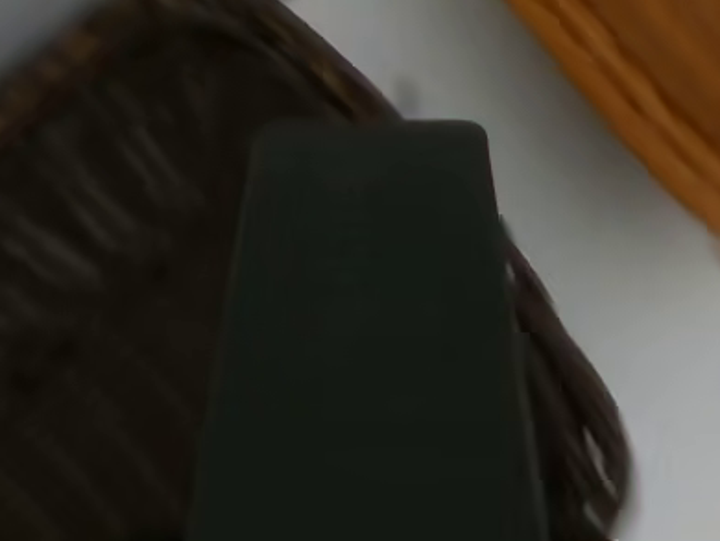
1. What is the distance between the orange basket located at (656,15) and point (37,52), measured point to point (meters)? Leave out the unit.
0.213
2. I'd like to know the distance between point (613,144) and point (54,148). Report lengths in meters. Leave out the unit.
0.194
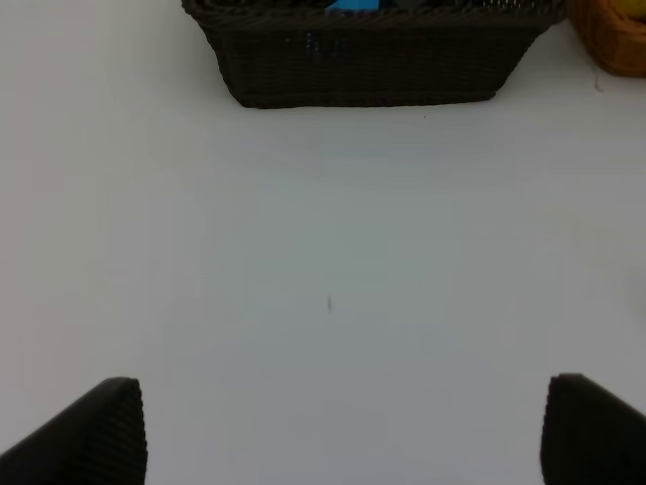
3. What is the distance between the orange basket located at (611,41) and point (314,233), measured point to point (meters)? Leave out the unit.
0.331
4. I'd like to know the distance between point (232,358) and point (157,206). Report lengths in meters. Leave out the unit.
0.141
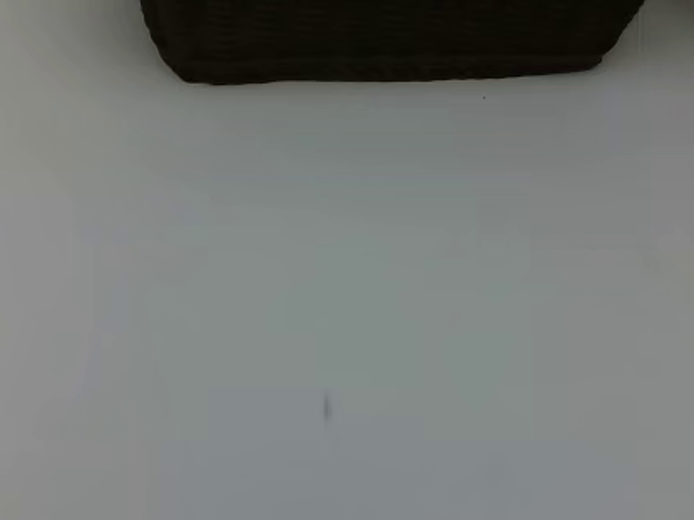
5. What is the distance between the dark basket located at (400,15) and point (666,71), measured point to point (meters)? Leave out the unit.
0.166
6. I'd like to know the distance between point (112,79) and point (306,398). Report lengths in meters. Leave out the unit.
0.217
